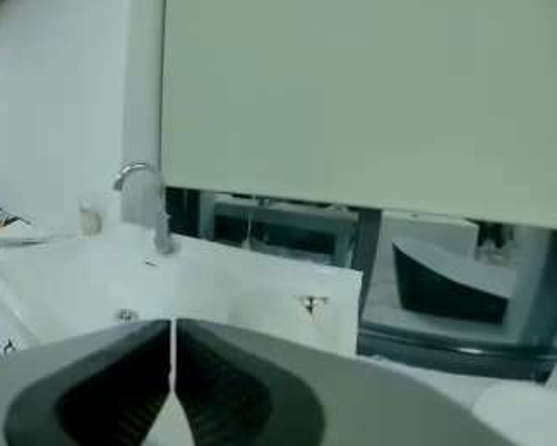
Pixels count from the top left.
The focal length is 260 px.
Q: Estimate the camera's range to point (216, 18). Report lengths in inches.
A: 29.4 inches
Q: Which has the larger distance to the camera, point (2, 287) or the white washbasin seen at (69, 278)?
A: The white washbasin seen at (69, 278)
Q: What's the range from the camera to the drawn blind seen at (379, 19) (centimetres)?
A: 64.3 centimetres
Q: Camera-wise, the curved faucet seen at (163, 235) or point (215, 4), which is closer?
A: The curved faucet seen at (163, 235)
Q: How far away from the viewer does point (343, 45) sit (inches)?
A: 26.9 inches
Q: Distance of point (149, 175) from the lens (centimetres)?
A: 90.3 centimetres
